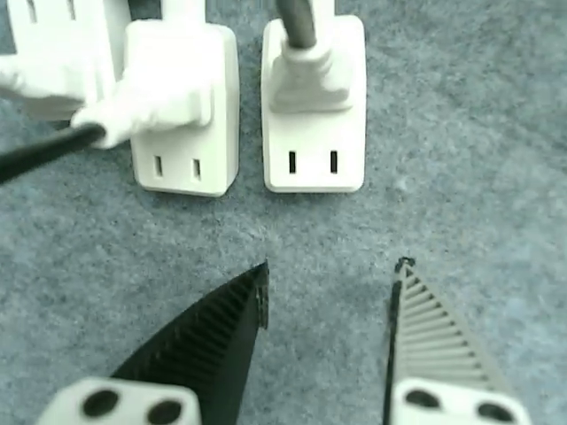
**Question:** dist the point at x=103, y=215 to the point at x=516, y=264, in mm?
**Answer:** 147 mm.

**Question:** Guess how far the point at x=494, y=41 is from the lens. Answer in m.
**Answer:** 0.117 m.

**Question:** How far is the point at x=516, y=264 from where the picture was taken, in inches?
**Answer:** 5.3 in.

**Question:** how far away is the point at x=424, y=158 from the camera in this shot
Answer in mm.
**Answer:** 129 mm.

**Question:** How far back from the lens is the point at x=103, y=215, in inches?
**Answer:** 5.8 in.

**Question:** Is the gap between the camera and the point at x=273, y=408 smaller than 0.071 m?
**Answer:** No.

